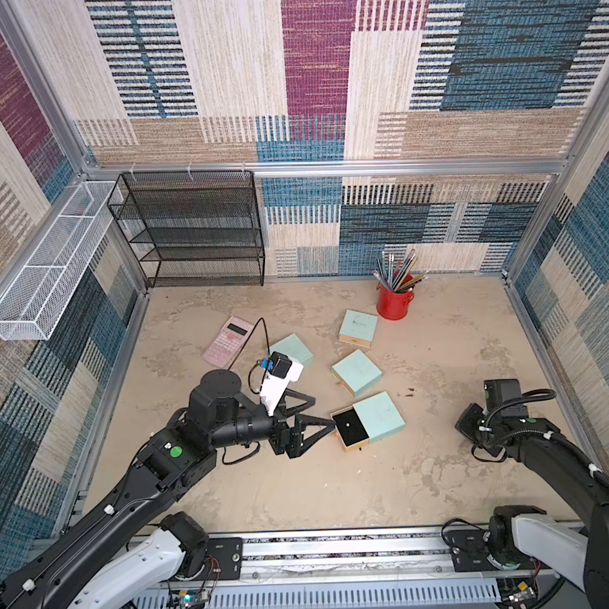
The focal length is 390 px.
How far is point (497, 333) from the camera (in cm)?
110.4
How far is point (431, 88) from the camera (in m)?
0.830
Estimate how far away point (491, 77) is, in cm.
81.6
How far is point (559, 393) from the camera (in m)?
1.021
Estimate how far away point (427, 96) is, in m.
0.843
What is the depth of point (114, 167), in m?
0.938
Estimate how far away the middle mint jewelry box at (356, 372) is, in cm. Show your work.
Opposite edges: (346, 356), (367, 389)
Real span ≈ 9.8 cm
Span in pixels = √((367 - 346)² + (389 - 356)²) = 39 px
Distance from the camera = focal length · real span / span in pixels = 390 · 9.8 / 39 = 98.0 cm
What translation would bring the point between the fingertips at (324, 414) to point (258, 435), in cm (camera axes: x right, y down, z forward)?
-10.3, 1.5, -6.8
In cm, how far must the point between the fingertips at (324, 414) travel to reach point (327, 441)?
26.8
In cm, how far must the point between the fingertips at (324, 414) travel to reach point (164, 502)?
27.8
